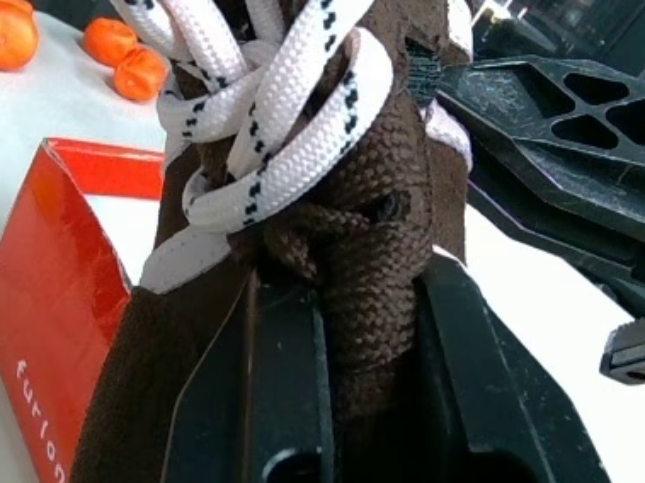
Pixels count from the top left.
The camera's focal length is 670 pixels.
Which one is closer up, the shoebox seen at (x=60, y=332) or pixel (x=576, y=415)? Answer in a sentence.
The nearer one is pixel (x=576, y=415).
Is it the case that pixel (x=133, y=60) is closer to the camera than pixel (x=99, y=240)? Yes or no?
No
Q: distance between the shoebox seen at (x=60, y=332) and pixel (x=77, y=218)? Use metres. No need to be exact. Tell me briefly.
~0.04 metres
